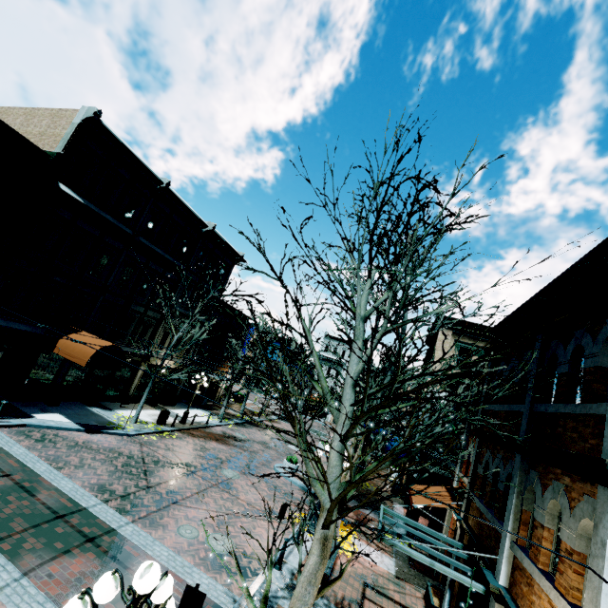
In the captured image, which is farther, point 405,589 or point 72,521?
point 405,589

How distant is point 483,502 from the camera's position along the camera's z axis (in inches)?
352

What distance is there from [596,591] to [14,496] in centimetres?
1330

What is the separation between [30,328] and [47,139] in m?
9.35

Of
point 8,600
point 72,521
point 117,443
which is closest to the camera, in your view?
point 8,600

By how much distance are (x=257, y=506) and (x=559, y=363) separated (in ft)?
42.4

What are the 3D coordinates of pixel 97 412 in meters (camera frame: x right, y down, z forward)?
(-11.89, 6.26, 17.50)

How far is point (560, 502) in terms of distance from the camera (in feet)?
16.7

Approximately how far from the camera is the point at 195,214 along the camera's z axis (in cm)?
2206

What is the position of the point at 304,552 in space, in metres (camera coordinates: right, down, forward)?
(0.02, 9.05, 11.07)

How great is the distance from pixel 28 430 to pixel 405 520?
1538 cm

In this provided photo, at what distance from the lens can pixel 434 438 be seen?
12.8 ft

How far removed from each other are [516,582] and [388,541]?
8.78 feet

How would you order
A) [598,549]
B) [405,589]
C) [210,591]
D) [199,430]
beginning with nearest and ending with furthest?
[598,549]
[210,591]
[405,589]
[199,430]

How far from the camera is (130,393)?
69.5ft

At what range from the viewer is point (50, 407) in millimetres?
15945

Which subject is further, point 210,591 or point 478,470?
point 478,470

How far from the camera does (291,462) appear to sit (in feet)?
63.1

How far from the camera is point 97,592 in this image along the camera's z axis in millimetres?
2996

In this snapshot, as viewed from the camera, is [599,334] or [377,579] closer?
[599,334]

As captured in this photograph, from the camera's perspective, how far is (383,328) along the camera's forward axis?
4461 millimetres

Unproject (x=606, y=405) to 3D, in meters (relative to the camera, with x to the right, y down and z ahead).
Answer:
(4.48, 1.50, 4.50)

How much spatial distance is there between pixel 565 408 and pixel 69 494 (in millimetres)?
13787
